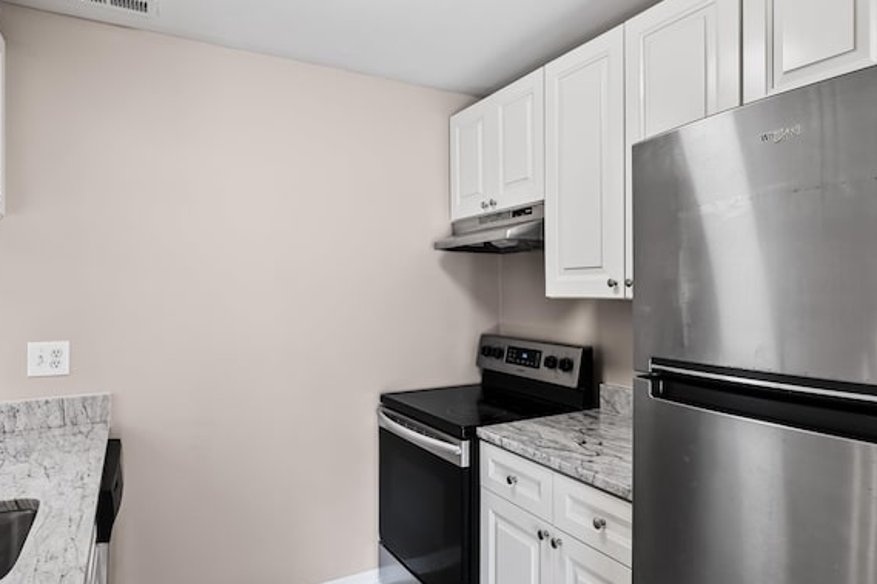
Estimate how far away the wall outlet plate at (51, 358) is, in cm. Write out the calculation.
Opposite edges: (26, 358), (70, 358)
Real size ≈ 15.0 cm
Apparent size = 70 - 26 = 44 px
Focal length ≈ 580 px
Distance = focal length * real size / apparent size = 580 * 15.0 / 44 = 197.7 cm
